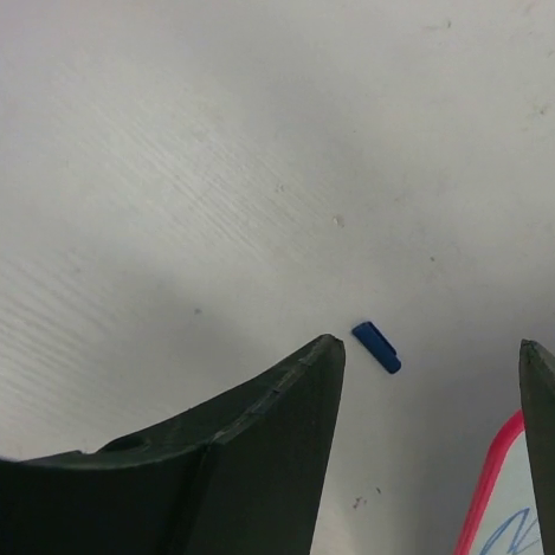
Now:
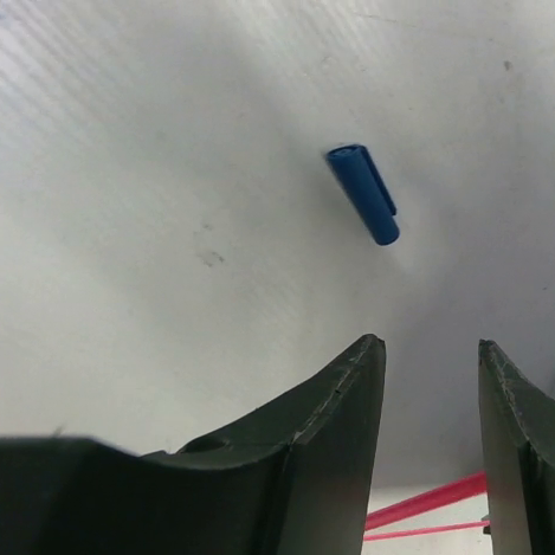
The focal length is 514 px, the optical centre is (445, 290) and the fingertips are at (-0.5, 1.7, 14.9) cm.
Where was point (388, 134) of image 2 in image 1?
[380, 311]
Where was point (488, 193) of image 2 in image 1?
[444, 328]
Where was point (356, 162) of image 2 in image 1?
[368, 330]
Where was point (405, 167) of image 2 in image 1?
[393, 326]
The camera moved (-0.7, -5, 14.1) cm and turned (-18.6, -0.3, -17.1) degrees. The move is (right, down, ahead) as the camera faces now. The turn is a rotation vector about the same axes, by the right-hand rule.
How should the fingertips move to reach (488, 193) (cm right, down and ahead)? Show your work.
In image 1: (444, 328)
Lens distortion: small
Corrected for the turn = (444, 328) rotated by (18.6, 0.3, 17.1) degrees = (461, 159)
Disparity in y = 159 − 193 = -34 px
Pixels from centre = 159 − 290 = -131 px
Depth = (focal length × move down − pixels from centre × move ahead) / disparity = (514 × (-5) − (-131) × 14.1) / (-34) = (-2570 − (-1847.1)) / (-34) = -722.9 / (-34) = 21.3 cm
Right of the camera = (x − centre x) × depth / focal length = (488 − 445) × 21.3 / 514 = 1.8 cm
Down from the camera = (y − centre y) × depth / focal length = (193 − 290) × 21.3 / 514 = -4.0 cm
Offset = (right, down, depth) − fingertips = (1.8, -4.0, 21.3) − (-0.5, 1.7, 14.9) = (2.3, -5.7, 6.4) cm
Would the fingertips close on that exact spot? no
